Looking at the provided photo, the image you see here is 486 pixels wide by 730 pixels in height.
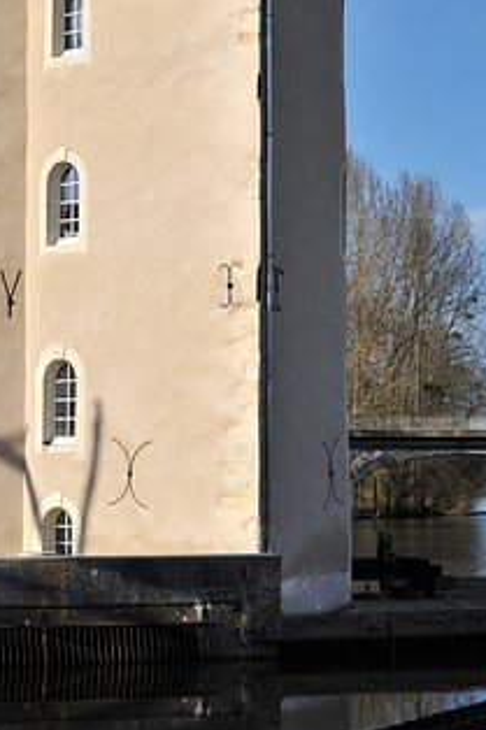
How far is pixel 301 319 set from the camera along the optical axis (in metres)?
22.0

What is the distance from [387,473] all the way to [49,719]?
5487 centimetres

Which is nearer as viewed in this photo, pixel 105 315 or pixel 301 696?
pixel 301 696

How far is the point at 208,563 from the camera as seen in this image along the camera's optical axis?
19.2 metres

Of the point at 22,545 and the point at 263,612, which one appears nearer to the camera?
the point at 263,612

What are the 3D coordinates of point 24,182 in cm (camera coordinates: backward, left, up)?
(-2408, 313, 261)

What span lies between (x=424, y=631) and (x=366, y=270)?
1687 inches

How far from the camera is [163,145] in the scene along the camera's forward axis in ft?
72.1

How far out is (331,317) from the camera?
23.1 metres

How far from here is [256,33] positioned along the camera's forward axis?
21353 millimetres

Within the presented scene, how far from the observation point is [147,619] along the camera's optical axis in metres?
18.9

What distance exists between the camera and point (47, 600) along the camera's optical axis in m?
18.8

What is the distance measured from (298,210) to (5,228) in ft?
14.9

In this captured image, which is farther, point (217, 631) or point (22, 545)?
point (22, 545)

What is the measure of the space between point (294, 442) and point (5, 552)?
475 cm

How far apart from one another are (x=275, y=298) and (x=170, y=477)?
2615 mm

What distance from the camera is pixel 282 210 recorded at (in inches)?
852

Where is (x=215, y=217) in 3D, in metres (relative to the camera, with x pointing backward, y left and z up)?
(-21.49, 0.36, 1.89)

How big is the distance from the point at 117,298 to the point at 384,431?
117 feet

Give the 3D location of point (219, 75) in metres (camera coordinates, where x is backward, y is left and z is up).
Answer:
(-21.60, 0.30, 3.74)

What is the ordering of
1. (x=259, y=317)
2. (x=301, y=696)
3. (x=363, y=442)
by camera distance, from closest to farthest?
(x=301, y=696) < (x=259, y=317) < (x=363, y=442)

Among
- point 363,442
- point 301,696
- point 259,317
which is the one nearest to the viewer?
point 301,696

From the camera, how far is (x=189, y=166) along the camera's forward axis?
71.4ft
